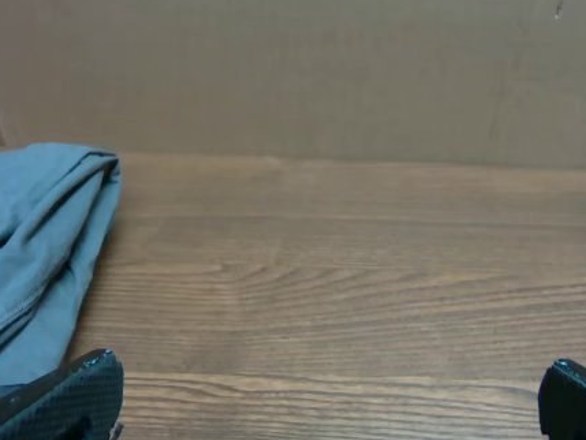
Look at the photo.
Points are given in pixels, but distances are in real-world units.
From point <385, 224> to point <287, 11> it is 28.3 cm.
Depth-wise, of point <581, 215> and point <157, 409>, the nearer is point <157, 409>.
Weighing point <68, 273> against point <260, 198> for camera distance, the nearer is point <68, 273>.
